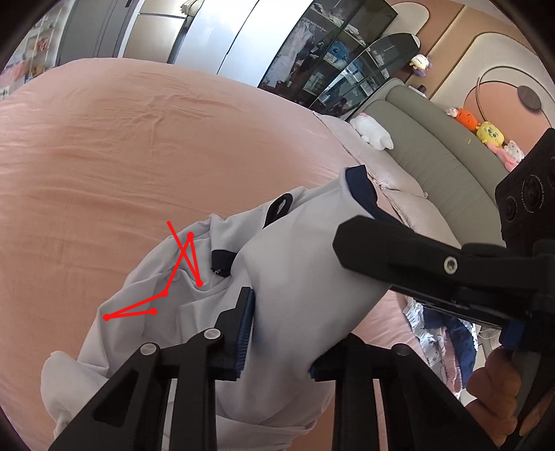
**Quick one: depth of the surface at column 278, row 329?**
3.6 in

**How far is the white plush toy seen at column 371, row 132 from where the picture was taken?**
40.9 in

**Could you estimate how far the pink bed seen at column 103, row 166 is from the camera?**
8.6 in

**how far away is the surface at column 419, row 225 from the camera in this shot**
25.7 in

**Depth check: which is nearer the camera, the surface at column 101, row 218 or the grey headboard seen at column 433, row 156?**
the surface at column 101, row 218

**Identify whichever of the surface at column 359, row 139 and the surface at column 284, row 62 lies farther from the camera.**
the surface at column 284, row 62

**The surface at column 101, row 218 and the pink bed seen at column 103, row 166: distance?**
4.0 in

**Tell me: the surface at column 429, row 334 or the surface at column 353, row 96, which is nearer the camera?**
the surface at column 429, row 334

